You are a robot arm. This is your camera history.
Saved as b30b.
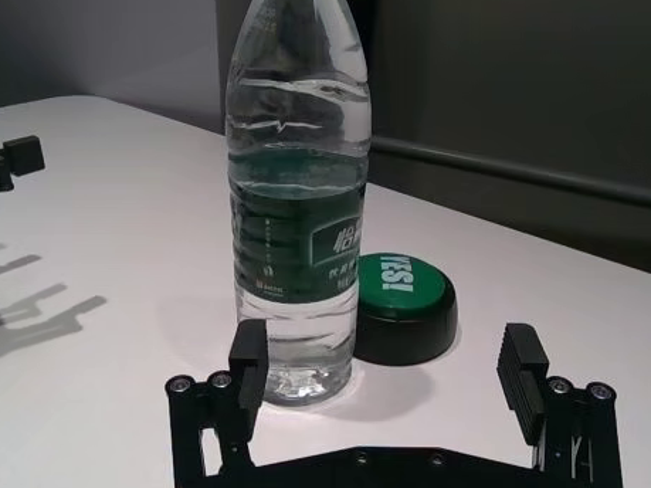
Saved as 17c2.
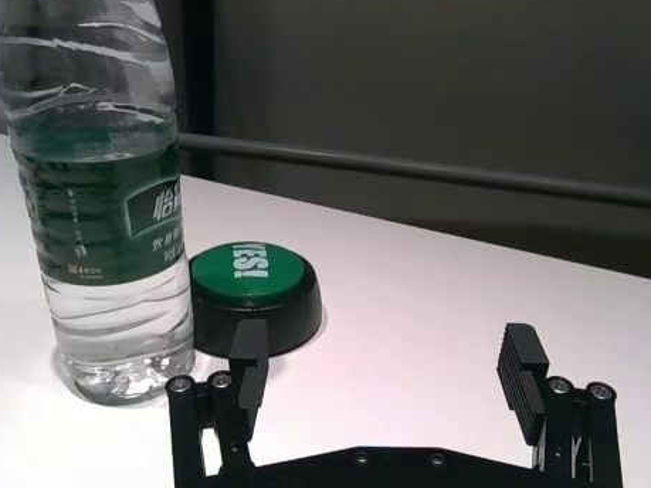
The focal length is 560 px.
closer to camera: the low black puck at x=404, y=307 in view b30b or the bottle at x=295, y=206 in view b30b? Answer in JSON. {"answer": "bottle"}
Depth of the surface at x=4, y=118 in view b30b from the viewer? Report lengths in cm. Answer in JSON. {"answer_cm": 66.6}
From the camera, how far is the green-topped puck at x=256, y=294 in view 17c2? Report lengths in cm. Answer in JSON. {"answer_cm": 26.8}
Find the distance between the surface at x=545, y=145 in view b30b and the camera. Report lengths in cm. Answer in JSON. {"answer_cm": 71.5}
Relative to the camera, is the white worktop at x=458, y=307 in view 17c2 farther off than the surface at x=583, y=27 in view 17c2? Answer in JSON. {"answer": false}
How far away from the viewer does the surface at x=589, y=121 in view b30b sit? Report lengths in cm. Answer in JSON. {"answer_cm": 67.7}
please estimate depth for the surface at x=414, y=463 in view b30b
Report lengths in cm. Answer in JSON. {"answer_cm": 10.8}
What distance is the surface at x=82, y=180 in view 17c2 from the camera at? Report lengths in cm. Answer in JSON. {"answer_cm": 19.1}
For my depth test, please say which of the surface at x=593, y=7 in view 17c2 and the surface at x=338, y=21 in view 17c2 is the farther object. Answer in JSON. {"answer": "surface at x=338, y=21 in view 17c2"}
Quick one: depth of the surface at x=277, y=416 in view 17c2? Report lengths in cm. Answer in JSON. {"answer_cm": 25.5}
